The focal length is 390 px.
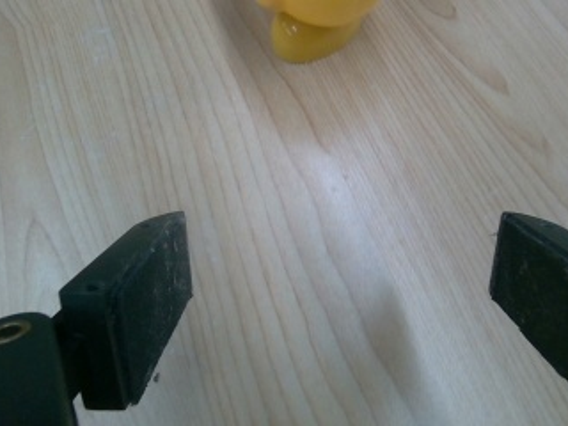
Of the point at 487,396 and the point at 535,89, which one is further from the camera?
the point at 535,89

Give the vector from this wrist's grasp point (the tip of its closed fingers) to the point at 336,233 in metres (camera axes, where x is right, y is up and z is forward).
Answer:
(0.005, 0.000, 0.047)

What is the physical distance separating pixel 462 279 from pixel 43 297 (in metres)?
0.166

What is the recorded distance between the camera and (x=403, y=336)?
144 millimetres

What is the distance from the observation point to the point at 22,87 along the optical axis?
19.2cm

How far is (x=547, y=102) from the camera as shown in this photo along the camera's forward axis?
17.4 cm

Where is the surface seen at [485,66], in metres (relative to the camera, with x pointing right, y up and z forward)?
(0.099, 0.072, 0.183)

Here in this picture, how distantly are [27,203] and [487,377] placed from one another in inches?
7.83

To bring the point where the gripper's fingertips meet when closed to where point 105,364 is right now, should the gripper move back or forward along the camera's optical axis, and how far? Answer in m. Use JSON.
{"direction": "back", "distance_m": 0.043}

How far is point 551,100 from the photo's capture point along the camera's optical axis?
0.175 meters

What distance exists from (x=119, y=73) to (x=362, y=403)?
0.600 feet

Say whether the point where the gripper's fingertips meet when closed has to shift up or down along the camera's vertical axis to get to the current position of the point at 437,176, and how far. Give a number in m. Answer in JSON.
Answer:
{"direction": "up", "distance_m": 0.025}

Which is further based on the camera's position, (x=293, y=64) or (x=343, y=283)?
(x=293, y=64)

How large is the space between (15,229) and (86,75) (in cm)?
8.0

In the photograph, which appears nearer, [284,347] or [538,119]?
[284,347]

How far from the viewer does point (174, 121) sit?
0.181 m

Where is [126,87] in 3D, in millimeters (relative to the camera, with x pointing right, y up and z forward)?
(-75, 60, 189)

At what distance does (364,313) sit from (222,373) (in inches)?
2.27

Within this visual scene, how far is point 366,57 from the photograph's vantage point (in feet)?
0.617

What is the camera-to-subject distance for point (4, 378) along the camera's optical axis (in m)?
0.055

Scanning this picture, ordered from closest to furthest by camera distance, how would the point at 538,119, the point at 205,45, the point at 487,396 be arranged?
the point at 487,396, the point at 538,119, the point at 205,45

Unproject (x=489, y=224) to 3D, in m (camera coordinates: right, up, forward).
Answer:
(0.086, -0.005, 0.156)

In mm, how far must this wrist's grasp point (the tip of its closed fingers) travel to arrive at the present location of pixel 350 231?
49

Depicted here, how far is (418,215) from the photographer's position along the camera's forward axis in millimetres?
159

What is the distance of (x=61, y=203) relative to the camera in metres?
0.171

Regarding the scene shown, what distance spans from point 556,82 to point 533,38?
0.028 meters

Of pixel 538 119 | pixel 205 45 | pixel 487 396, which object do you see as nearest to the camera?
pixel 487 396
